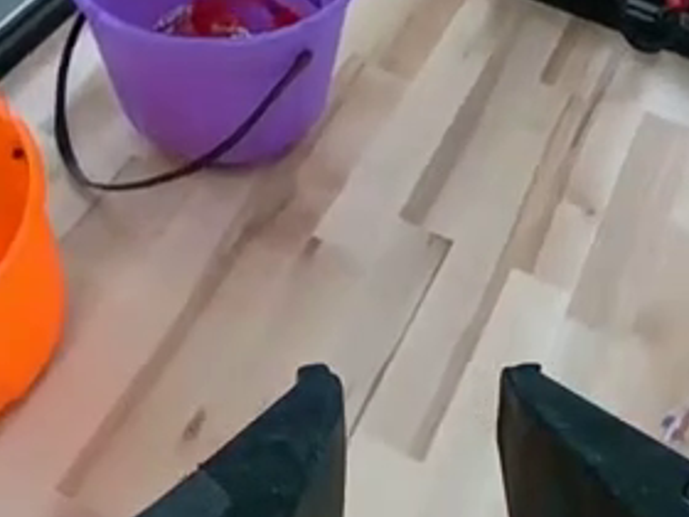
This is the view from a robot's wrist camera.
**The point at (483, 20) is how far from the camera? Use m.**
about 0.685 m

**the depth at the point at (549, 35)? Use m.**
about 0.679 m

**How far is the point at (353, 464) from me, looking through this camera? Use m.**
about 0.460 m

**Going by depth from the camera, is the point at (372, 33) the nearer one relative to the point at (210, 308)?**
no

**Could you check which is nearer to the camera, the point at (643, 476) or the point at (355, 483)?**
the point at (643, 476)

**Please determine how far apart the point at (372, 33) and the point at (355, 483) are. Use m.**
about 0.380 m

